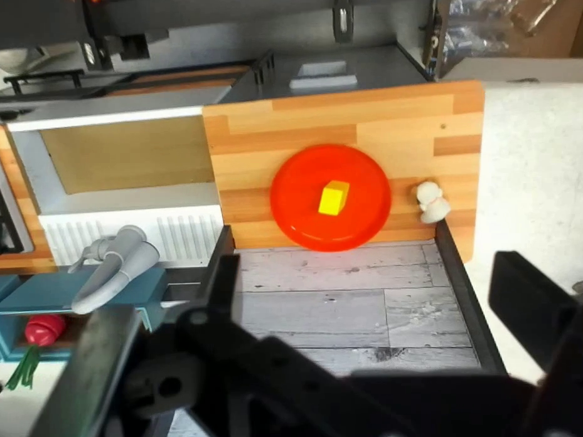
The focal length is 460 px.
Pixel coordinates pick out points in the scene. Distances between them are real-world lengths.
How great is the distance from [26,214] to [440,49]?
882 mm

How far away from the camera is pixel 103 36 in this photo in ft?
1.77

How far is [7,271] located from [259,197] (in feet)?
1.84

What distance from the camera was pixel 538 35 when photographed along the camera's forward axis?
107.8cm

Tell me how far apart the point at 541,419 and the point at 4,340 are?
908 mm

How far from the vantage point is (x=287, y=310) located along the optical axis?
2.032ft

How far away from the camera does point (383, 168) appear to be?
68.9cm

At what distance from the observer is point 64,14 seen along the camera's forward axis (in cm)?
53.9

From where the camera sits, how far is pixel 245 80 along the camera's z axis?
34.53 inches

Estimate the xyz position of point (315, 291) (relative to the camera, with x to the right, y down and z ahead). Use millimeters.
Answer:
(34, 102, 646)

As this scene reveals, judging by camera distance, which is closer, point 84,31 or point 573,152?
point 84,31

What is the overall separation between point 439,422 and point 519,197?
130.8 cm

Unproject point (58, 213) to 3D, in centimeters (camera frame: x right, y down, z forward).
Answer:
(-42.1, -0.9, 83.5)

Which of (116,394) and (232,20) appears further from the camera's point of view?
(232,20)

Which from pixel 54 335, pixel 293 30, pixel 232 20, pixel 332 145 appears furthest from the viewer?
pixel 293 30

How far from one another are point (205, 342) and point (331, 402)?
0.119 ft

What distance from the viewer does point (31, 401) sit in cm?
215.7

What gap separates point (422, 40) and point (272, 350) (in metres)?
1.14

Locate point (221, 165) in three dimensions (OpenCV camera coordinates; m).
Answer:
(-0.110, -0.083, 0.722)

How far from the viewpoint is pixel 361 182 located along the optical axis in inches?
27.41

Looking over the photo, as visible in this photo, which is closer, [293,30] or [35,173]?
[35,173]

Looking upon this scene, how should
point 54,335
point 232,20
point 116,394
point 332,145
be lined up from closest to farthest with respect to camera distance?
point 116,394
point 232,20
point 332,145
point 54,335

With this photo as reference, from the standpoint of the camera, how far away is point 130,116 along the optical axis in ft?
2.40
